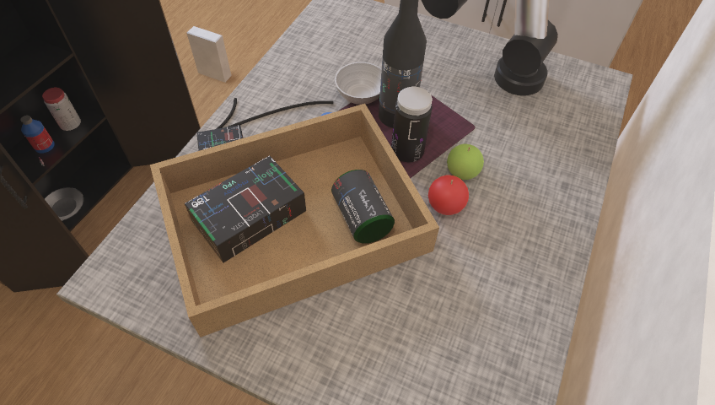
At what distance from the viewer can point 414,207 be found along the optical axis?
88.8cm

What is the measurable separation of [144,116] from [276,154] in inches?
46.76

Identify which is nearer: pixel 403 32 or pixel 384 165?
pixel 403 32

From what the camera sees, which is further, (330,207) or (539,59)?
(539,59)

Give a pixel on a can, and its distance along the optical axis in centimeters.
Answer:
(362,206), 86.6 centimeters

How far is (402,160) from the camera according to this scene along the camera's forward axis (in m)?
1.012

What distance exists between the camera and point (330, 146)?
1036 mm

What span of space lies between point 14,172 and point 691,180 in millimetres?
1491

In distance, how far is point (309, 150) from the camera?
1026mm

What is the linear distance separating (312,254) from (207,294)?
17.9 centimetres

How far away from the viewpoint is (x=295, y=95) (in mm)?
1123

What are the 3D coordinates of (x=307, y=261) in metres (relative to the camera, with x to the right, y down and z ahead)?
(-0.084, 0.099, 0.887)

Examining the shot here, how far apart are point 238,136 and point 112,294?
357 mm

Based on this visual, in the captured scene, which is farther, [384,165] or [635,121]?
[635,121]

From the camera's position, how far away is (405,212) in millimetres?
940

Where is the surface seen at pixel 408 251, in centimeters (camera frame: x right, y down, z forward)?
(8.3, 8.1, 87.0)

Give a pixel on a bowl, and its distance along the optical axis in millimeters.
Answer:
[359,82], 1138 millimeters

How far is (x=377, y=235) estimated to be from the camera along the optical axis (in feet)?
2.936

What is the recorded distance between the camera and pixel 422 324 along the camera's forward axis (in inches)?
32.73

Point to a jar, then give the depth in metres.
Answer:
[411,123], 0.928 metres
